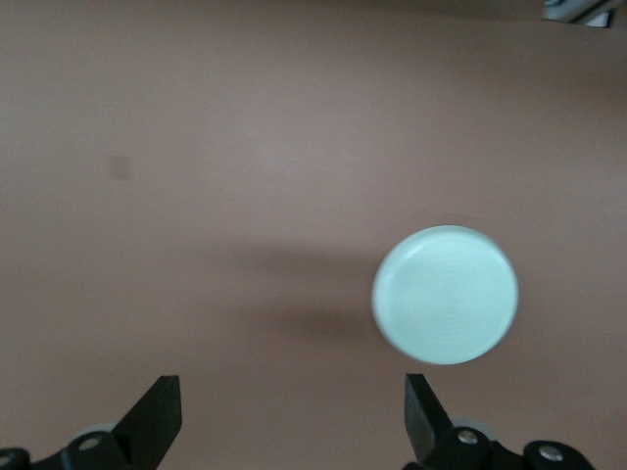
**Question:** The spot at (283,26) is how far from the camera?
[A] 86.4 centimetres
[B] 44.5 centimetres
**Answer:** B

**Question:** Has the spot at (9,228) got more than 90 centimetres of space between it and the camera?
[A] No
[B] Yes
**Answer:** A

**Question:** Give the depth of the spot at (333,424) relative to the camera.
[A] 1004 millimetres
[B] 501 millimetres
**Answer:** B

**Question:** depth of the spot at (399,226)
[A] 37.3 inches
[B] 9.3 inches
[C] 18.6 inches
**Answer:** C

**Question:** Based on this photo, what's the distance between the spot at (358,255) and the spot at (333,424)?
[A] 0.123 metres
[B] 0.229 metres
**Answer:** B

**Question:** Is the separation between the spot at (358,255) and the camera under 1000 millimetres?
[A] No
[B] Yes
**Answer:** B

